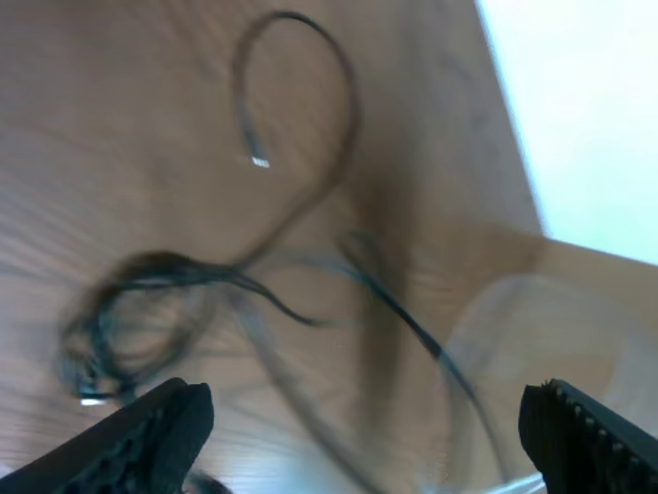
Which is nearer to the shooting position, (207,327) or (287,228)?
(207,327)

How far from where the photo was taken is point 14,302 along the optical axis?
12.03 inches

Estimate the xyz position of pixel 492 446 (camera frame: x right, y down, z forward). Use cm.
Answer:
(35.9, 43.7, 94.2)

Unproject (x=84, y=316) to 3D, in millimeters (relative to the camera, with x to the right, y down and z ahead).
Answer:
(-177, 50, 339)

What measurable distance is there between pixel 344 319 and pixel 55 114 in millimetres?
377

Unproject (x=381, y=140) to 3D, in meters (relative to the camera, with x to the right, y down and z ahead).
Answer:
(0.062, -0.124, 0.515)

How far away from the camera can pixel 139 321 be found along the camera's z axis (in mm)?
370

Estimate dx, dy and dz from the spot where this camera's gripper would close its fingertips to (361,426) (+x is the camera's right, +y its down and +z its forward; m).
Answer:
(0.042, 0.238, 0.579)

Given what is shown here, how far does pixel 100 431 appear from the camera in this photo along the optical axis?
0.072 meters

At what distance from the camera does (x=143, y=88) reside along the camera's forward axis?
1.051 ft

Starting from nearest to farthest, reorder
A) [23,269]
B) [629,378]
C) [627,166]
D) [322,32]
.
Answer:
1. [23,269]
2. [322,32]
3. [627,166]
4. [629,378]

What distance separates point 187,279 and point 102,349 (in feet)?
0.267

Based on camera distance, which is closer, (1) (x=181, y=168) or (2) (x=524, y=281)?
(1) (x=181, y=168)

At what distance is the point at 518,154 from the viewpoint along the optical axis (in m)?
0.809

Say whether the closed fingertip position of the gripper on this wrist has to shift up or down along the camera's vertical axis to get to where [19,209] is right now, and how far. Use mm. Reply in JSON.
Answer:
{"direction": "up", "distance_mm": 57}

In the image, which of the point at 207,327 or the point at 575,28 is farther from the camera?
the point at 575,28

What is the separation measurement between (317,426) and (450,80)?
491mm

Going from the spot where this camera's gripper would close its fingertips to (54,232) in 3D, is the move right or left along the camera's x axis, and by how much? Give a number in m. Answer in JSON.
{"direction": "left", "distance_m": 0.188}

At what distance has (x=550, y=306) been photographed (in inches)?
39.07

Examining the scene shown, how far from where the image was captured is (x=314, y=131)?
1.445 ft

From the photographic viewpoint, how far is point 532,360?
0.969m

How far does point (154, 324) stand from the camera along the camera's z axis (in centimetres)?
38.0

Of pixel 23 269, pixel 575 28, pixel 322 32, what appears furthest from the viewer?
pixel 575 28

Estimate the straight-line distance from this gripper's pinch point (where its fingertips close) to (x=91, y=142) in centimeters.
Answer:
28.8

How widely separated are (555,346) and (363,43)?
0.810m

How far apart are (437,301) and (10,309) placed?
1.915 ft

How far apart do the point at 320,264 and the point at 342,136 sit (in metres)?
0.141
